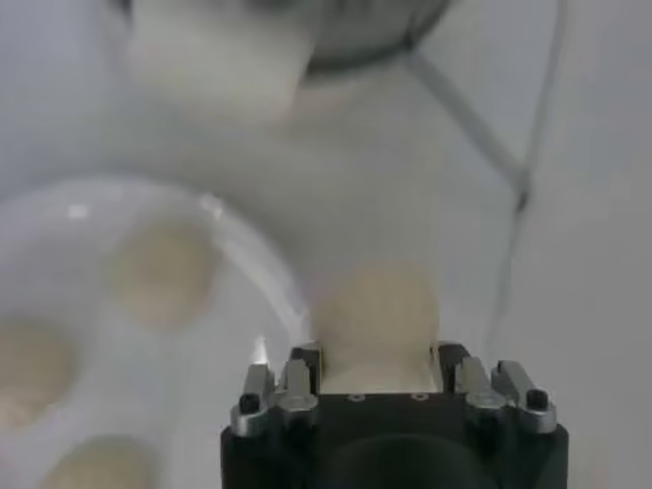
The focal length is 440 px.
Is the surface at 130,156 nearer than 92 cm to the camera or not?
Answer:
yes
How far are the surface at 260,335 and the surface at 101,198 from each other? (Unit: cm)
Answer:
17.4
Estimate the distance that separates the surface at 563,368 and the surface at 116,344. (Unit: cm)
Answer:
46.8
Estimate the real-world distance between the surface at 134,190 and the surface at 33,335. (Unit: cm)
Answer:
13.8
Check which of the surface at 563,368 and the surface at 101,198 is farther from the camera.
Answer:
surface at 563,368
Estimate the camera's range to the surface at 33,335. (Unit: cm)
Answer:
35.9
